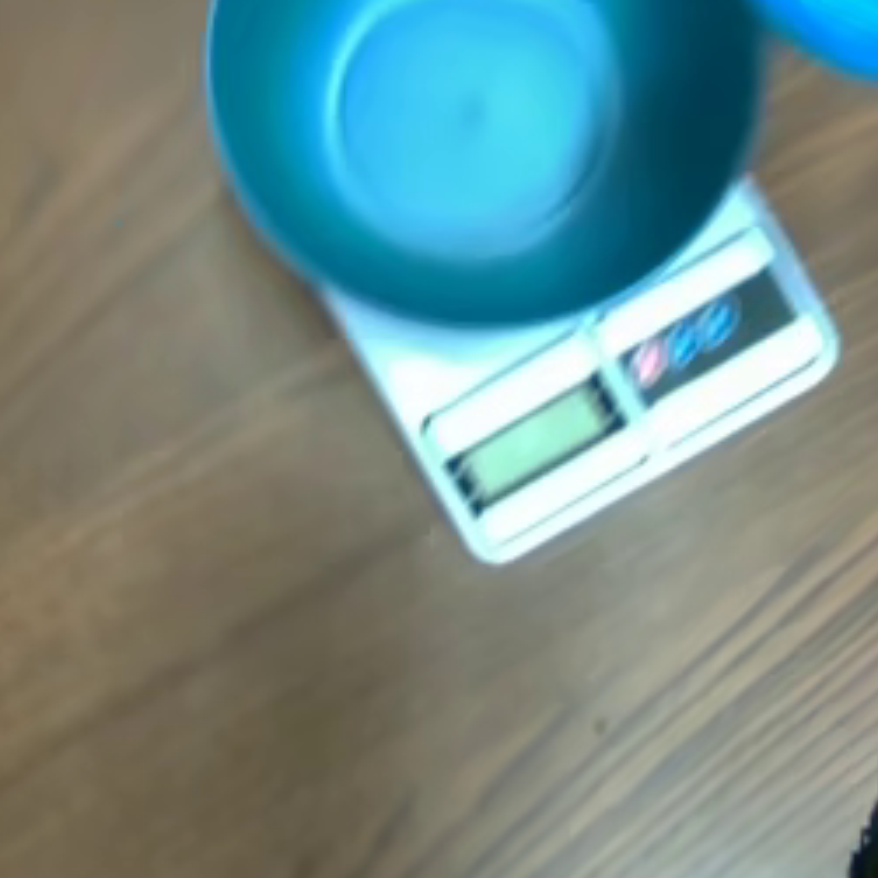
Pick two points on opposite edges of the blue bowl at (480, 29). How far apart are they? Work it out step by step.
True size ≈ 16.5 cm
Edges: (208, 61), (757, 61)
Size in the image = 757 − 208 = 549 px
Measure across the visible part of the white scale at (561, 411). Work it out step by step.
True size ≈ 15.5 cm
Edges: (405, 436), (777, 227)
Size in the image = √((777 − 405)² + (436 − 227)²) = 427 px
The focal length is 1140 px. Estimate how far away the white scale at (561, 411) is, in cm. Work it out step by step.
Distance from the camera = focal length × true size ÷ size in the image = 1140 × 15.5 ÷ 427 = 41.4 cm
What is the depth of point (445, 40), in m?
0.40
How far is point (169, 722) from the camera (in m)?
0.44
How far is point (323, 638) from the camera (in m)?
0.44
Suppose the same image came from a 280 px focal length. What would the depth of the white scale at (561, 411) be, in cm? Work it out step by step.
Distance from the camera = focal length × true size ÷ size in the image = 280 × 15.5 ÷ 427 = 10.2 cm
